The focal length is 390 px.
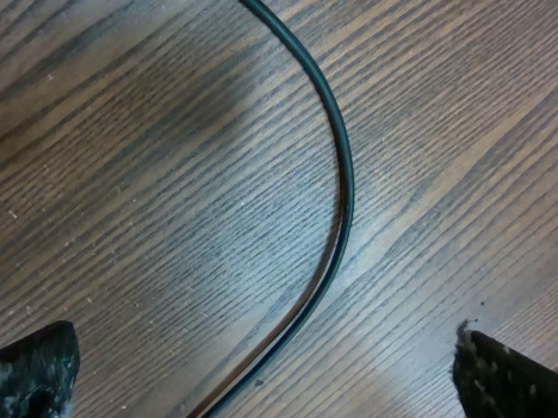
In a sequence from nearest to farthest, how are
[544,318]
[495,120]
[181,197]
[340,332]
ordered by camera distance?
[181,197] → [495,120] → [340,332] → [544,318]

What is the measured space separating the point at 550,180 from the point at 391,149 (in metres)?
0.095

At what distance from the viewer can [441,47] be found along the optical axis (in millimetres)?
149

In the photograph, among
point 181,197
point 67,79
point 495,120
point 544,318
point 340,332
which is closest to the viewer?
point 67,79

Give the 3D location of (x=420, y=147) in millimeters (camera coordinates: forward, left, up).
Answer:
(165, -60, 26)

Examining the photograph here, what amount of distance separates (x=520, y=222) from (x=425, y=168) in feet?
0.235

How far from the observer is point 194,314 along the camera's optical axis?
0.166m

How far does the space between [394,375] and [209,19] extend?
0.203 meters

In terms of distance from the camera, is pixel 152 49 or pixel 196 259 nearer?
pixel 152 49

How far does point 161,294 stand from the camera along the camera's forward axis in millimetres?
158

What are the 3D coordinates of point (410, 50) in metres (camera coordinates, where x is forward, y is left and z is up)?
(0.146, -0.050, 0.060)

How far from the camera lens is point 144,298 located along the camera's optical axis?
156mm

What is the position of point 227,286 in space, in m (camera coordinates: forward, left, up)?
(0.165, 0.022, -0.033)

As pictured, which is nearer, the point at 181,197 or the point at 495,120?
the point at 181,197

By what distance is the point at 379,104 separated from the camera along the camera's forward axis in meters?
0.152

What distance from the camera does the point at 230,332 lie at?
0.576 ft

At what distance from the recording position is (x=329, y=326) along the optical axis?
191mm

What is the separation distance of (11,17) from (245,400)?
0.185 meters

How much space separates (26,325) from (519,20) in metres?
0.227

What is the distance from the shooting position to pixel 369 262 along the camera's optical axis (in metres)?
0.182

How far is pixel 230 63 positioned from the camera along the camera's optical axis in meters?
0.130

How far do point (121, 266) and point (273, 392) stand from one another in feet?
0.347
